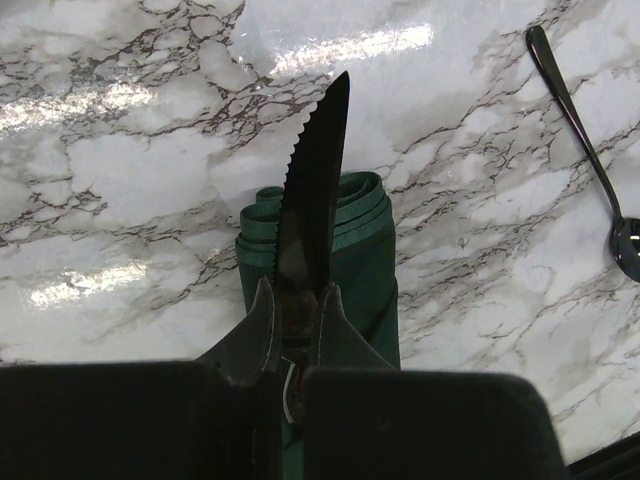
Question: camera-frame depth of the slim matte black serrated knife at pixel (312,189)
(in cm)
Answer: 12.3

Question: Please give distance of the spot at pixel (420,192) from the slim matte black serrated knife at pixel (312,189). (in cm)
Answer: 11.5

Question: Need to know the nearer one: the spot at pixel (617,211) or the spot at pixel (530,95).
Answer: spot at pixel (530,95)

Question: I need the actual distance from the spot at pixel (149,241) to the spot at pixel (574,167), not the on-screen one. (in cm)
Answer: 25.6

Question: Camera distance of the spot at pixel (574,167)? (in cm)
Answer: 24.8

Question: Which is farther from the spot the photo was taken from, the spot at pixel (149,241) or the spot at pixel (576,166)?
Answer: spot at pixel (576,166)

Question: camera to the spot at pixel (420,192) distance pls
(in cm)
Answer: 22.1

